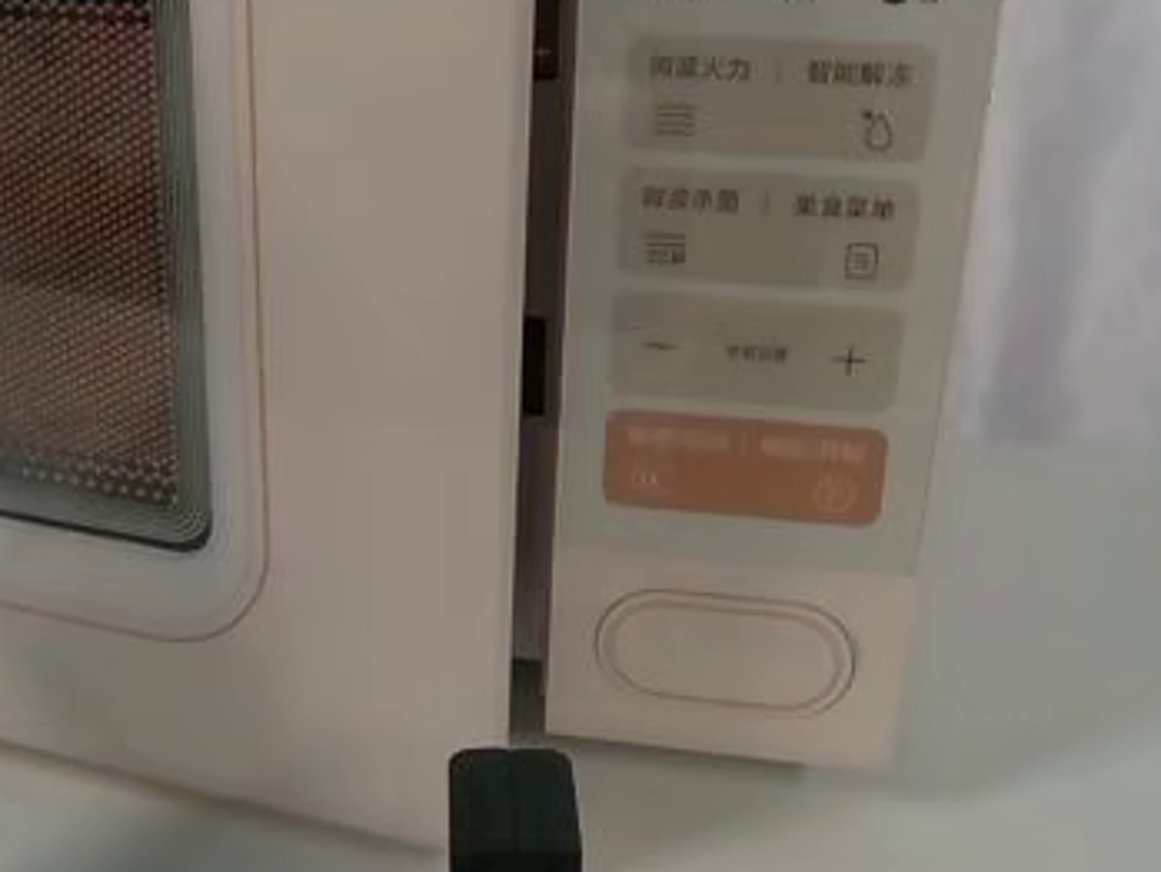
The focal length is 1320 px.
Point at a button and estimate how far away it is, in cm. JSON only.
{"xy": [726, 654], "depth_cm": 29.5}
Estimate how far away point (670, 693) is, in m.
0.301
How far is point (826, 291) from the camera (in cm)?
26.2
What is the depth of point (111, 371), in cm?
25.7
